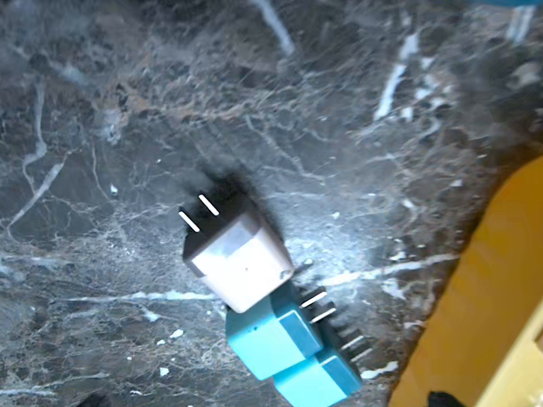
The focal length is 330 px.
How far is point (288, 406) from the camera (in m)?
0.247
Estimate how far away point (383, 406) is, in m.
0.260
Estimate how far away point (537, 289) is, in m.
0.152
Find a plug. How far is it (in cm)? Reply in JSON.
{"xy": [233, 250], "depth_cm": 16.0}
